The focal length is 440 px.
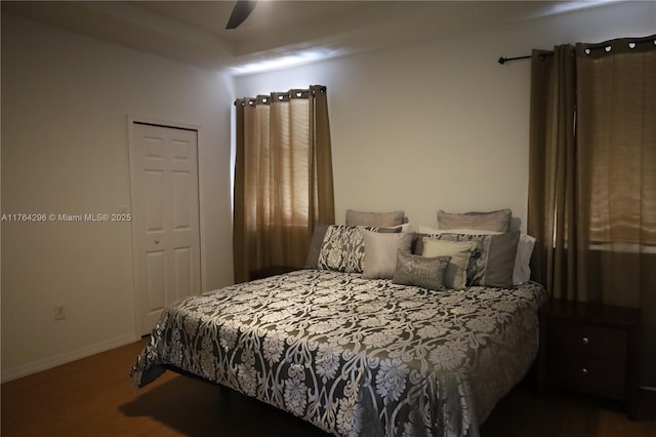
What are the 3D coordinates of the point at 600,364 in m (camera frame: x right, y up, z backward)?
(1.53, -0.82, -2.47)

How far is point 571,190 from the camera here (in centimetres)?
284

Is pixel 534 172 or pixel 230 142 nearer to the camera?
pixel 534 172

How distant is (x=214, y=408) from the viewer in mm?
2602

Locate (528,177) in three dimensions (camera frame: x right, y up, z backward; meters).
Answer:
(1.41, 0.29, -3.09)

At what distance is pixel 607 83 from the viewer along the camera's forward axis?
273 centimetres

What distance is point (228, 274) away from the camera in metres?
4.73

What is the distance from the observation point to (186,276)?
4.30 m

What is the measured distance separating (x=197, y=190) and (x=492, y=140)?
9.10 feet

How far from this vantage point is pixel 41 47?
125 inches

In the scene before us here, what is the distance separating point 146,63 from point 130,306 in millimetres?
2127

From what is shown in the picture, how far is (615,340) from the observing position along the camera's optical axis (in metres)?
2.42

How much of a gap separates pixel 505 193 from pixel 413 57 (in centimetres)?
135

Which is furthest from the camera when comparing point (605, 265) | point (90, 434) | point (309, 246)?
point (309, 246)

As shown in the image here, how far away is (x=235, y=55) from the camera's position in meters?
4.05

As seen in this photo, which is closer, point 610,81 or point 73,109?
point 610,81

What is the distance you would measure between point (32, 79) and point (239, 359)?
2.57 meters

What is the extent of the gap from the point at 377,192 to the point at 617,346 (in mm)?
2082

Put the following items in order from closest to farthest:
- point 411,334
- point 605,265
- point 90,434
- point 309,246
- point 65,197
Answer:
1. point 411,334
2. point 90,434
3. point 605,265
4. point 65,197
5. point 309,246

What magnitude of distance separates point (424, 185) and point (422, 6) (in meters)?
1.33

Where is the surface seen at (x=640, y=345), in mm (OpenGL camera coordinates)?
(1773, -719, -2490)

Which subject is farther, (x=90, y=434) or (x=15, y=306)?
(x=15, y=306)

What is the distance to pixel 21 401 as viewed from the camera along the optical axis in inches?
107
